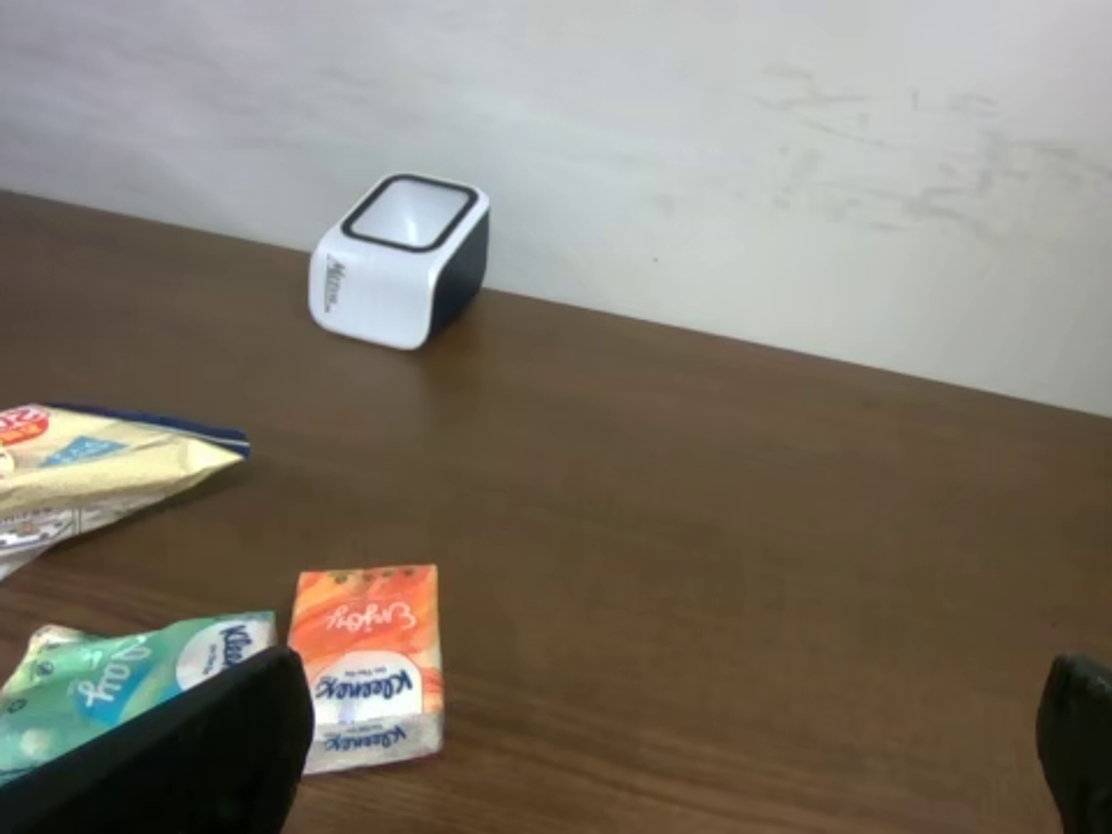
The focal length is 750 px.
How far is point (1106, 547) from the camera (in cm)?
44.4
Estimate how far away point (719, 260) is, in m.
0.598
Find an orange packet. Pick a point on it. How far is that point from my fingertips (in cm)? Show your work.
Where the fingertips would meet: at (670, 690), depth ≈ 9.5 cm
Orange packet: at (362, 635), depth ≈ 26.4 cm
Ahead = object depth - fingertip depth = 26.4 - 9.5 = 16.9 cm
Right of the fingertips ≈ -10.9 cm
Down from the fingertips ≈ 4.3 cm
Straight-line distance = sqrt(ahead^2 + right^2 + down^2) = sqrt(16.9^2 + (-10.9)^2 + 4.3^2) = 20.6 cm
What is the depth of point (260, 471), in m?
0.381
